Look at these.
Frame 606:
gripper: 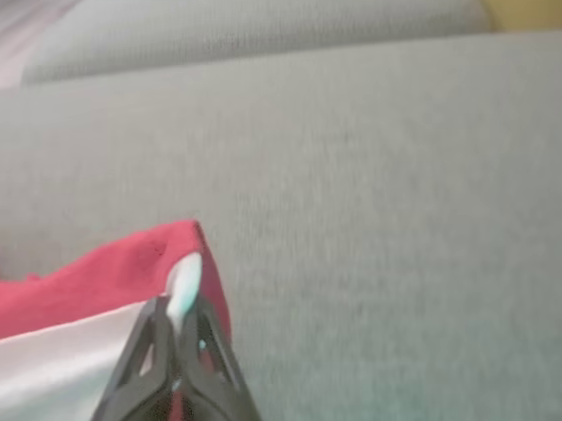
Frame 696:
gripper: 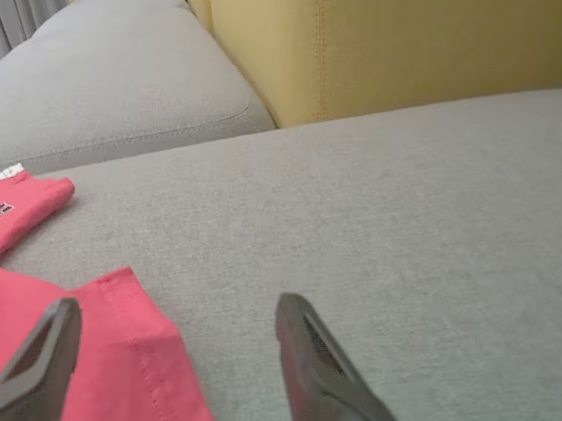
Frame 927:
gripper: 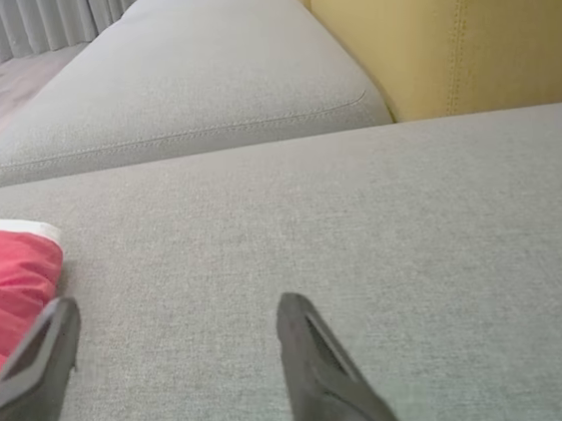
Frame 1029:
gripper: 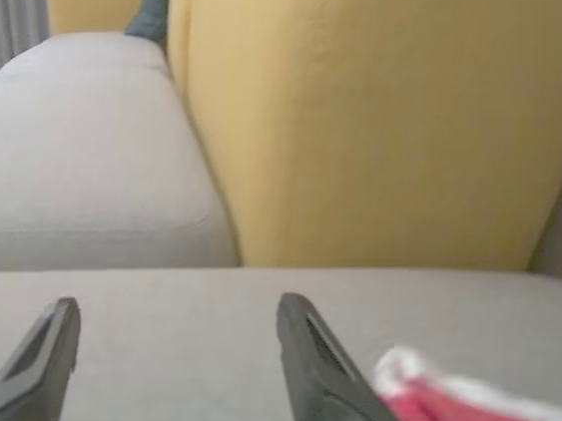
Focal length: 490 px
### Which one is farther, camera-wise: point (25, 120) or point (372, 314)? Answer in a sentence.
That would be point (25, 120).

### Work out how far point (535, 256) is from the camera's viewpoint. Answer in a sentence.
I'd estimate 24.0 inches.

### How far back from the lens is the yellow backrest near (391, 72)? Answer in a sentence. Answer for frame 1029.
The camera is 18.4 inches from the yellow backrest near (391, 72).

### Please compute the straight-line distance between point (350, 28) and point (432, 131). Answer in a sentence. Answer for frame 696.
My estimate is 7.9 inches.

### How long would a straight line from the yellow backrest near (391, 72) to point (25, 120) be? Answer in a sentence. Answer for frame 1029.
It's about 22.9 inches.

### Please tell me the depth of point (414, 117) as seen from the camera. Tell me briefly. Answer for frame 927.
Somewhere near 24.5 inches.

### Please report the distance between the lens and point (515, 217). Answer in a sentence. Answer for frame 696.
I'd say 11.1 inches.

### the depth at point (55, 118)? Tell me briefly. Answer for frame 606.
Looks like 12.0 inches.

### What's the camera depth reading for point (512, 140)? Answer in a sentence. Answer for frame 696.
Its depth is about 14.6 inches.

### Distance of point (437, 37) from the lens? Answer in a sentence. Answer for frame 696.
Its depth is about 22.3 inches.

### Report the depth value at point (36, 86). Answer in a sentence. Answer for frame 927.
It's roughly 101.1 inches from the lens.

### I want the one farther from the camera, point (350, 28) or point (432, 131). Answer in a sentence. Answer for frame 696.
Point (350, 28) is further.

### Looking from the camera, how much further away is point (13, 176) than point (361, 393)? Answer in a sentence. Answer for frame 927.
It's 19.8 inches deeper.

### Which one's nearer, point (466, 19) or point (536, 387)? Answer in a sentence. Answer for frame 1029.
That's point (536, 387).

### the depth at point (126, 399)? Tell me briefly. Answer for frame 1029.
Depth: 9.2 inches.

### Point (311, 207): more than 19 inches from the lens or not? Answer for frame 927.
Nope

